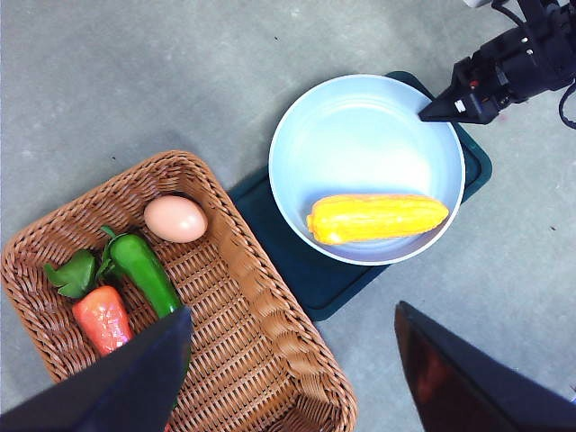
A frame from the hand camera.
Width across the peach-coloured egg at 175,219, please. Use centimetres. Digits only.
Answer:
6
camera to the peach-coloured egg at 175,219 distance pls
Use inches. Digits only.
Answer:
15
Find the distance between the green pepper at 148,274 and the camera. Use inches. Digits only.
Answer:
15
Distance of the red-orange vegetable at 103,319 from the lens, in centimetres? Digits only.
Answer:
36
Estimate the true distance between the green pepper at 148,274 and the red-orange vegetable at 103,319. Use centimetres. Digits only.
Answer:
5
